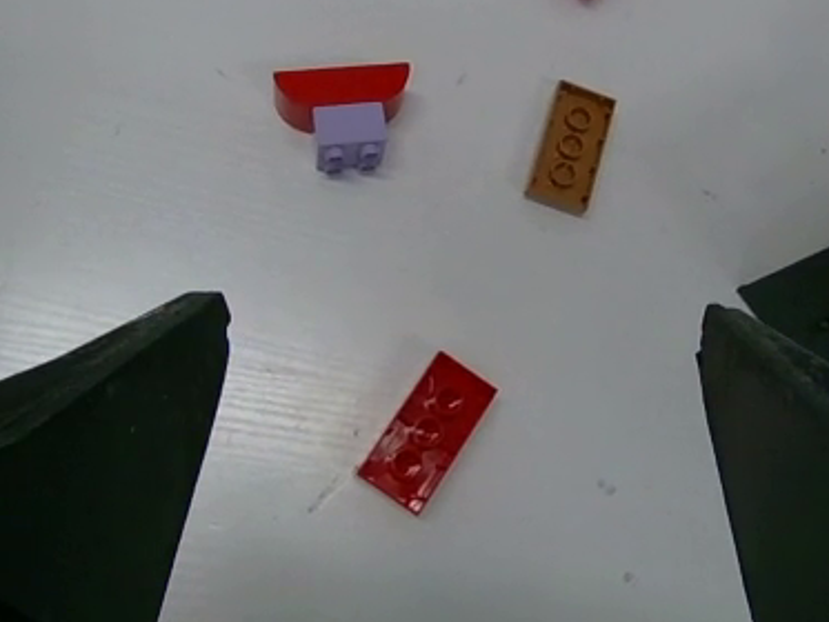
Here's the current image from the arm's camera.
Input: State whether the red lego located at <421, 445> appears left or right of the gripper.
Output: left
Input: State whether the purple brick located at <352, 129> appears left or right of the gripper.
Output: left
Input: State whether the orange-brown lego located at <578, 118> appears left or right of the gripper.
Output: right
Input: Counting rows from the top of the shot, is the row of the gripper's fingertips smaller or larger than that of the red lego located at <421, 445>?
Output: smaller
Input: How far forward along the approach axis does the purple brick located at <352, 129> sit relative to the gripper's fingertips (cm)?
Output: 20.0 cm
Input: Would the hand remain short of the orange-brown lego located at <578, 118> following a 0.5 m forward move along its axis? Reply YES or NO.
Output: NO
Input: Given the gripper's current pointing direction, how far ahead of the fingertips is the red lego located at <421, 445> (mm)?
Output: 81 mm
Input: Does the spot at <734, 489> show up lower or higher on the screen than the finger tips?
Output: lower
